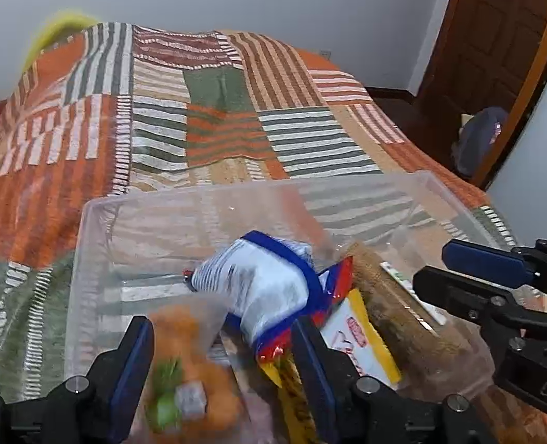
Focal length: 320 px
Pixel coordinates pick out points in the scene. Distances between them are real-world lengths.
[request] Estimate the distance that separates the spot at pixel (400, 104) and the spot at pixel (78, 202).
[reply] 224.2 centimetres
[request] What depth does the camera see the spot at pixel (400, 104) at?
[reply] 204.1 centimetres
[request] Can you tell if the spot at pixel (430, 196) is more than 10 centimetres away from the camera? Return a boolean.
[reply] True
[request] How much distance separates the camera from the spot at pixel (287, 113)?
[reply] 47.5 centimetres
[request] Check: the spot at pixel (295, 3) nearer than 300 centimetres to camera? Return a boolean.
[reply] True
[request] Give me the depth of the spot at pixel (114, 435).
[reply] 5.6 centimetres
